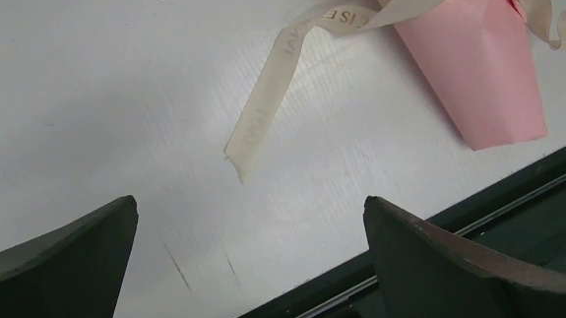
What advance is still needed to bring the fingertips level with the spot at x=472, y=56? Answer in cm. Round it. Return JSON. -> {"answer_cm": 16}
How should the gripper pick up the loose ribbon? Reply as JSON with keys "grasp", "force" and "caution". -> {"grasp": "pinch the flat ribbon near its free end", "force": "light", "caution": "lift slowly, it may be attached to the pink wrapped item and drag it along"}
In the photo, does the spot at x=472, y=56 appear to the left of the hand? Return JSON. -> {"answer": false}
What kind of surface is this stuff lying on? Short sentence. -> It's lying on a flat, whitish surface with a few faint dark marks.
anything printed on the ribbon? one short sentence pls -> Yes, it has lettering printed along its length.
